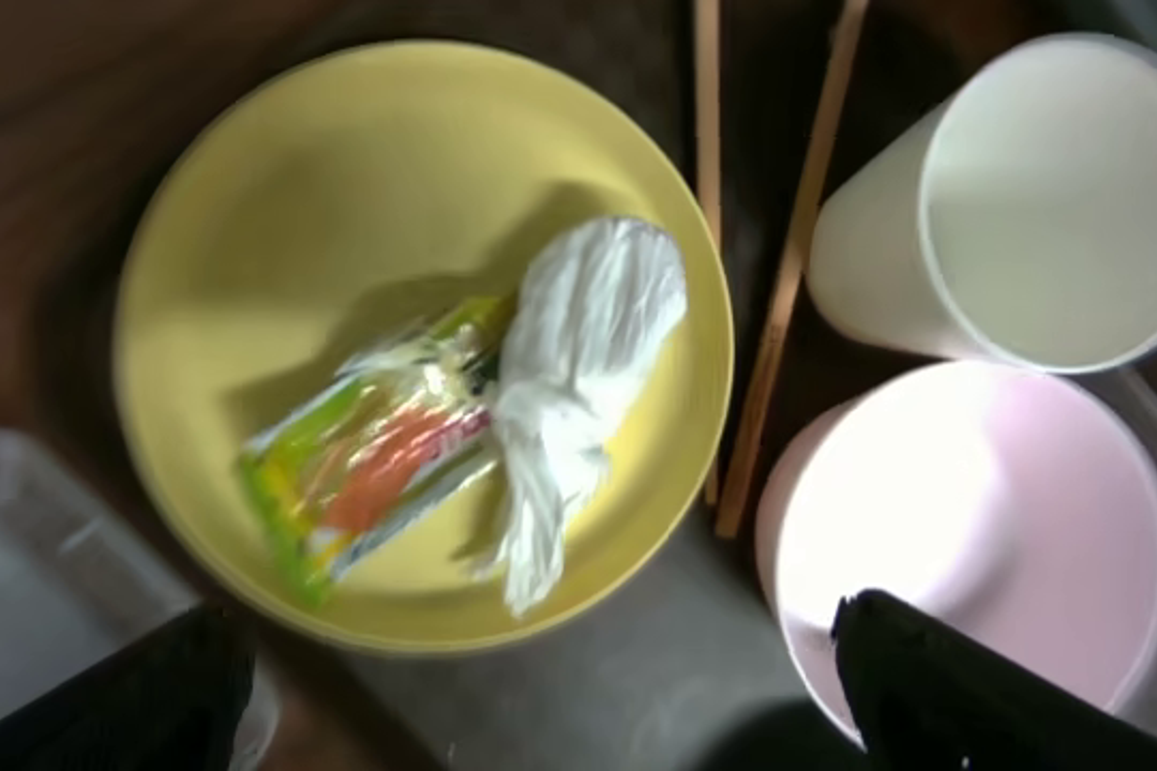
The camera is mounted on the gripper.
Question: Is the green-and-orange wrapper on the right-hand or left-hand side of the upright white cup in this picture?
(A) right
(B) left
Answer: B

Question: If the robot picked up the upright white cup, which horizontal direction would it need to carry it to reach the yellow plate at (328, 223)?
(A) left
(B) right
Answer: A

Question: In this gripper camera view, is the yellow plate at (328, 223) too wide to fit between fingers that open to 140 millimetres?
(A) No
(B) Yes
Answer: B

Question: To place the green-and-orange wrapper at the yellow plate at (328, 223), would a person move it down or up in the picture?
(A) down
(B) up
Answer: B

